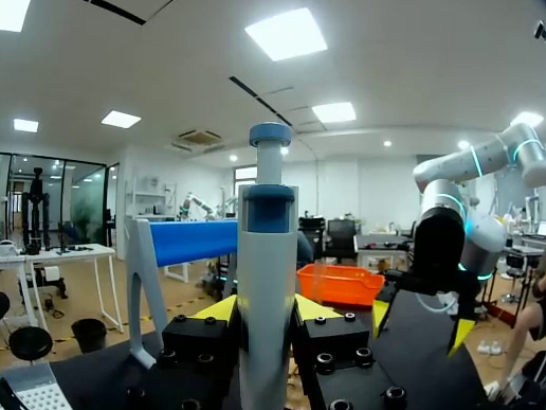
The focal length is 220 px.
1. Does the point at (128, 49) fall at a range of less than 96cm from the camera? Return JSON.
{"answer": false}
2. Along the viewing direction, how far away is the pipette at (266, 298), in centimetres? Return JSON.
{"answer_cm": 7.5}
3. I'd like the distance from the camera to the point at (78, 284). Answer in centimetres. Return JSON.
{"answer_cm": 213.4}
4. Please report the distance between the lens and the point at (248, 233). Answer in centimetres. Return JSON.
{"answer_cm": 8.0}
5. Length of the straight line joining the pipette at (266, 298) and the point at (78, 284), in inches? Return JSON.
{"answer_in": 141.1}
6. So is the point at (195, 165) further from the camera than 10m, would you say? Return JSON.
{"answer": false}
